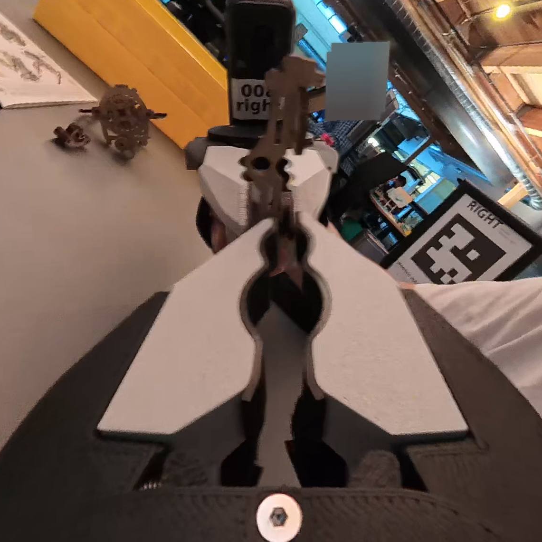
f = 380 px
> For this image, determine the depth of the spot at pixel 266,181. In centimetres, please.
roughly 14.1 cm
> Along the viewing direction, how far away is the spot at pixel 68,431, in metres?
roughly 0.068 m
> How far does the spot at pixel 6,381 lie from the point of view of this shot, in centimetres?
roughly 16.3 cm
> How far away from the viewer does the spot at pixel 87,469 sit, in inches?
roughly 2.5 in
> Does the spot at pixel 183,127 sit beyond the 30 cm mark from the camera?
yes
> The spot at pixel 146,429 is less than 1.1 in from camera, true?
no
